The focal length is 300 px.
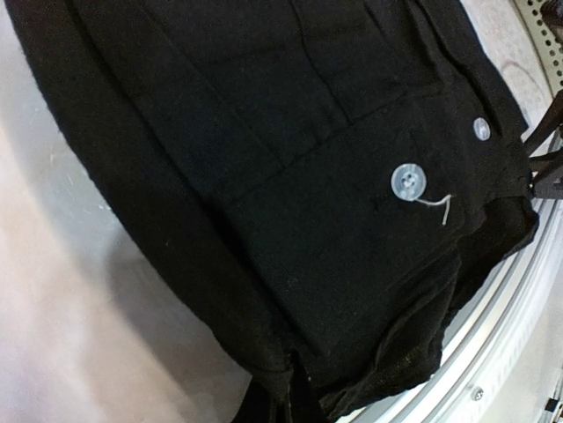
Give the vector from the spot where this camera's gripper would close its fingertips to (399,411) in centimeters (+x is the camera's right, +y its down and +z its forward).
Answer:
(6.3, 5.6, 3.2)

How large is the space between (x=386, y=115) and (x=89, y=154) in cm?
8.9

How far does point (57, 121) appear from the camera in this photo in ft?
0.21

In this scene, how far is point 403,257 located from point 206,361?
0.231 ft

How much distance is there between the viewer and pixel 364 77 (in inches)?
3.67

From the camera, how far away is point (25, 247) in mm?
62

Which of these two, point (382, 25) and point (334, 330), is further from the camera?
point (382, 25)

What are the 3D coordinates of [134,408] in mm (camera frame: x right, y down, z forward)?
(-46, 64, 73)

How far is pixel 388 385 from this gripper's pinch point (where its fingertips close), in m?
0.06

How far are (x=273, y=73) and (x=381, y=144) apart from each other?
40 mm

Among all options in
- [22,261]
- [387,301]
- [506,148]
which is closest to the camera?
[22,261]

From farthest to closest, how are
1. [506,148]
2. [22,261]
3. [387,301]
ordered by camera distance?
[506,148] → [387,301] → [22,261]

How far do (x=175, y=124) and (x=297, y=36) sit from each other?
5.1 cm

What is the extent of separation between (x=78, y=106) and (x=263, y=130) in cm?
5.2

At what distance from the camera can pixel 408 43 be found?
0.365 ft

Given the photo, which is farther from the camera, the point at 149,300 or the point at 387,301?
the point at 387,301

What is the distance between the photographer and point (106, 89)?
67 mm

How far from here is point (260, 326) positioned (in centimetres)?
7.6

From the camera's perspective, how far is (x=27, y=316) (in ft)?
0.20

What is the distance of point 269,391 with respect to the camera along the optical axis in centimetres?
6.7

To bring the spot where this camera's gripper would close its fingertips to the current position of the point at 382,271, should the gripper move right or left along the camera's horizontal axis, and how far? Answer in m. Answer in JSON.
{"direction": "right", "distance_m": 0.031}

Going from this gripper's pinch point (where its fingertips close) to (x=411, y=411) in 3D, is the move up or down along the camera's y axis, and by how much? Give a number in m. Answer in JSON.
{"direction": "down", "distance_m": 0.060}

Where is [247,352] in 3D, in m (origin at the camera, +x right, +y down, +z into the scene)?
(-0.009, 0.040, 0.076)

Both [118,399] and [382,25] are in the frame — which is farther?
[382,25]

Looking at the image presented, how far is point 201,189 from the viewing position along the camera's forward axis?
0.07 metres

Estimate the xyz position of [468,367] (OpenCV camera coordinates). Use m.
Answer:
(0.127, 0.108, 0.154)

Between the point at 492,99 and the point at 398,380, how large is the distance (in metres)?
0.15
